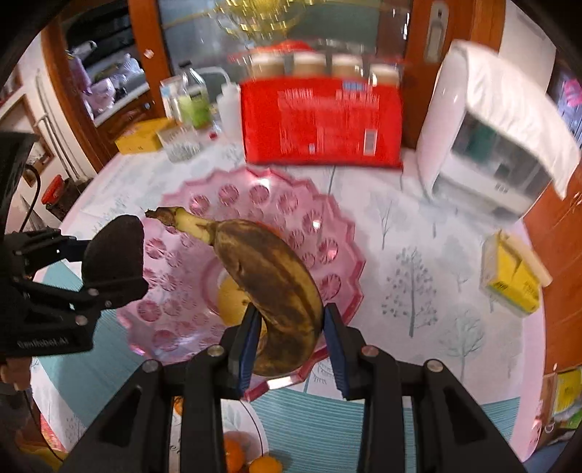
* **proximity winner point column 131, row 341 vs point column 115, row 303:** Point column 115, row 303.
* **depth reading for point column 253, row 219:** 29.9 cm.
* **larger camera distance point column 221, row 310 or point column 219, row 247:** Point column 221, row 310.
